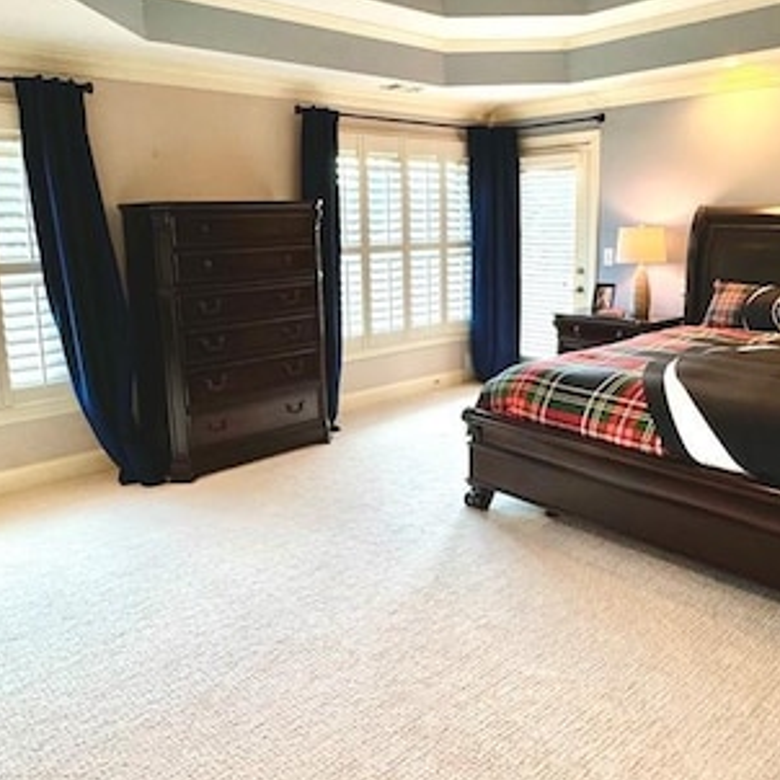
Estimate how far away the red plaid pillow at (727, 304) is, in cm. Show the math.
Endpoints: (738, 281), (723, 329)
Physical size ≈ 30.3 cm
Size in the image = √((738 − 723)² + (329 − 281)²) = 50 px
Focal length ≈ 720 px
Depth = focal length × physical size ÷ size in the image = 720 × 30.3 ÷ 50 = 436.3 cm
